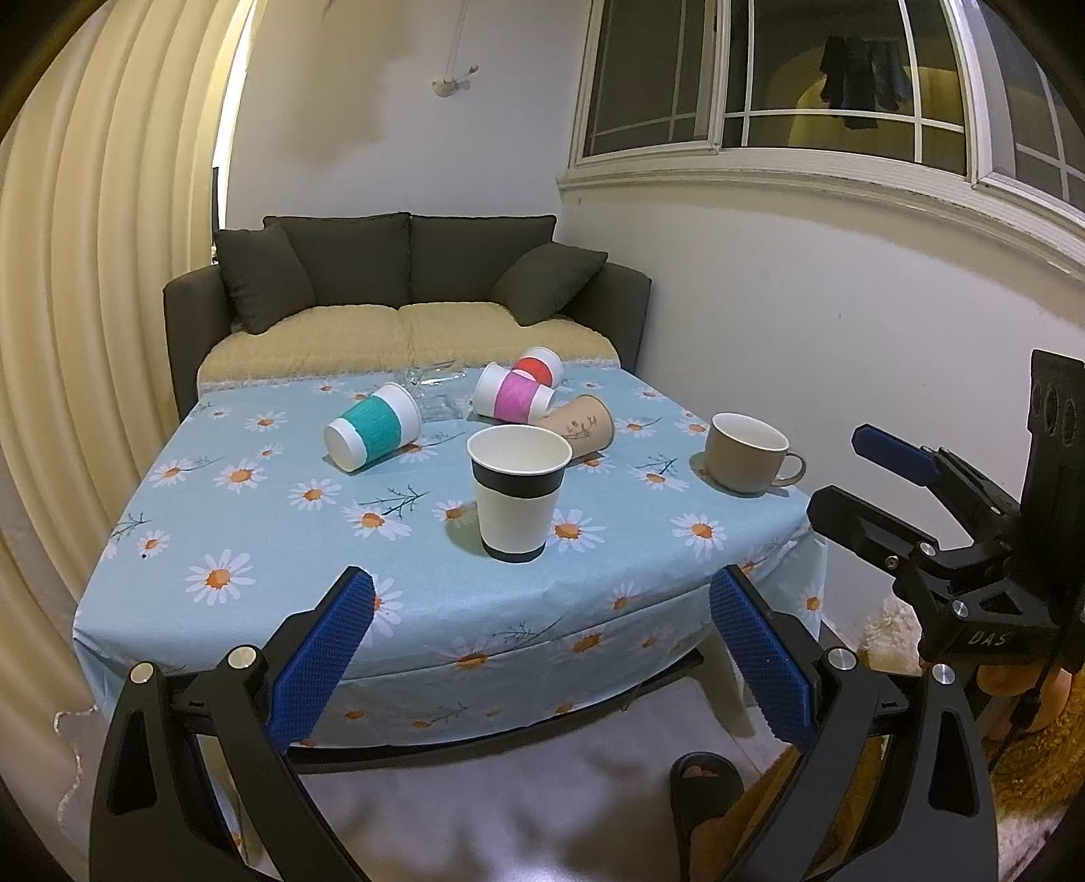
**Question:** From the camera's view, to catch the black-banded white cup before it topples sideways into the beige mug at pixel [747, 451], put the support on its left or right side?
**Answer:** Right

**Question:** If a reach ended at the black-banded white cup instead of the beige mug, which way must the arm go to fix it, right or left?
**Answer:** Right

